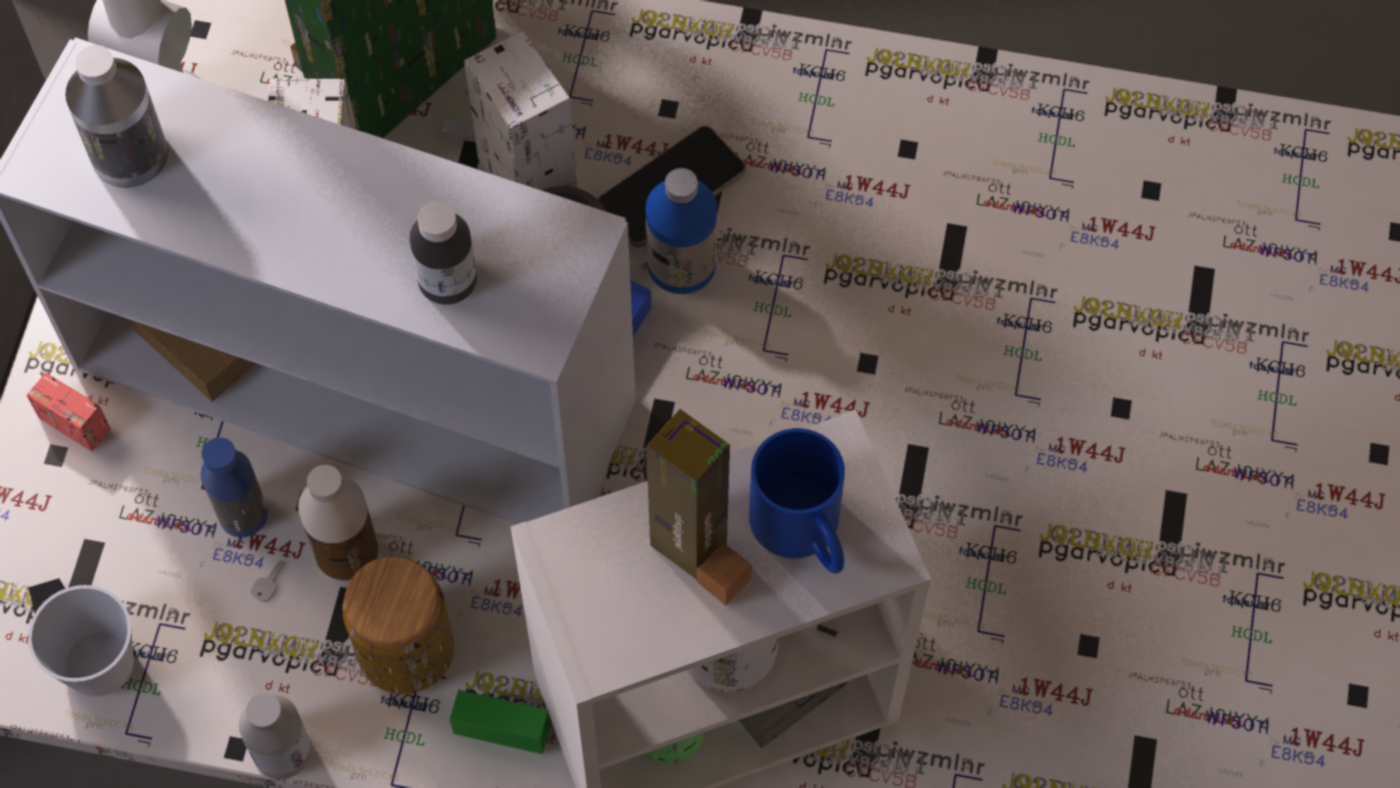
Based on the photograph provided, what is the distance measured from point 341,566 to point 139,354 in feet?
1.06

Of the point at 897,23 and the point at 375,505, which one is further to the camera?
the point at 897,23

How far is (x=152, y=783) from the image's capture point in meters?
2.89

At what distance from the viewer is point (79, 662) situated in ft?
7.59

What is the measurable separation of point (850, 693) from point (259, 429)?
0.61m

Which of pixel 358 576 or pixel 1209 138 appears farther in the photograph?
pixel 1209 138

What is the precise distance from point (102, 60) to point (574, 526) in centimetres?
53.0

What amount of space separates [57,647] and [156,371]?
0.30m

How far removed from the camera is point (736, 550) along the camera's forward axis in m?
1.99

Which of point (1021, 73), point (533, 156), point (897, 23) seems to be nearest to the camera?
point (533, 156)

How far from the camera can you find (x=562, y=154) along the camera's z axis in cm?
245.1

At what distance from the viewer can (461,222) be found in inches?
80.13

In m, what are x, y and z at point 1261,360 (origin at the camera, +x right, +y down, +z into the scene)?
(0.544, -0.032, 2.456)

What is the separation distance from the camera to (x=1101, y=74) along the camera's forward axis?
8.526 ft

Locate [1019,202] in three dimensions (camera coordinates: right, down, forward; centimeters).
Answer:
(31.9, -19.1, 253.2)

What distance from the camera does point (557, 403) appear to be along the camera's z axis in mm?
2097

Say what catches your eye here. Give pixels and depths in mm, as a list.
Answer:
- cup (83, 640): 2322 mm
- box (68, 411): 2370 mm

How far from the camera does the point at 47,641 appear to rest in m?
2.27
